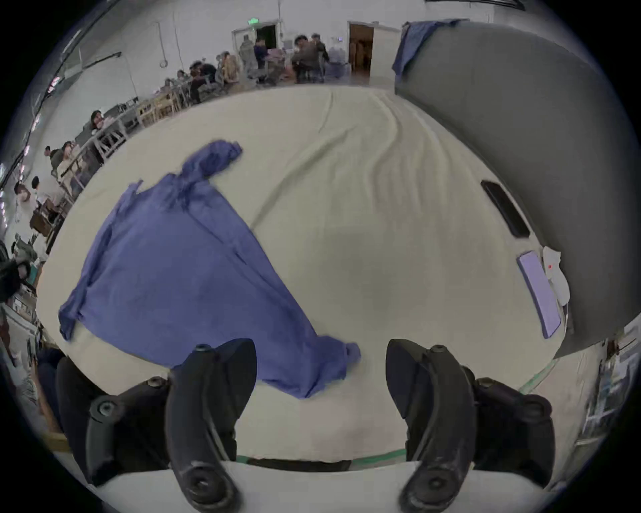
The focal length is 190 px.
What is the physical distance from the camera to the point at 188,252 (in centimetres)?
22.2

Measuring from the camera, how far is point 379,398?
0.145 meters

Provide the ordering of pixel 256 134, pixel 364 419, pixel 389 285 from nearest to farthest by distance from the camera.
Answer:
pixel 364 419 < pixel 389 285 < pixel 256 134

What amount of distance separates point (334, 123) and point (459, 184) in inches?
14.03

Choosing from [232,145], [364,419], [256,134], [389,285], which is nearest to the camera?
[364,419]

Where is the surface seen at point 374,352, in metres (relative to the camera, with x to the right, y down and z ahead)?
(0.054, 0.095, 0.169)

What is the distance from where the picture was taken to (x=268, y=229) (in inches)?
9.62

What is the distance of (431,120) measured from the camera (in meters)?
0.525

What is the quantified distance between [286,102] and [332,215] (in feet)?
2.220

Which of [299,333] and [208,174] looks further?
[208,174]

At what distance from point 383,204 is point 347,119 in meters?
0.373

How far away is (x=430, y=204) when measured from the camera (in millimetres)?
274

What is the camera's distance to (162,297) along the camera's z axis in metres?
0.187

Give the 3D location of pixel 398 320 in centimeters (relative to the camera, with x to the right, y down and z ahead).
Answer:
(8.3, 6.8, 18.4)

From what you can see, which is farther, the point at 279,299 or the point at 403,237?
the point at 403,237

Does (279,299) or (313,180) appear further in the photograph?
(313,180)

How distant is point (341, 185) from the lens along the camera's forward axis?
0.290 meters

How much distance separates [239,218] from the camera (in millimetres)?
253

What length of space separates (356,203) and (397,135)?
1.055 ft

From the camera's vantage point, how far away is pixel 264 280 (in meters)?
0.206

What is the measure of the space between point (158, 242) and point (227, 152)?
0.242 m

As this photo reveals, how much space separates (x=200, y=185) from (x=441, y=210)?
43.4 centimetres

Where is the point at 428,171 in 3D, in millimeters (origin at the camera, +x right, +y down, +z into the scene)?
(223, -175, 325)
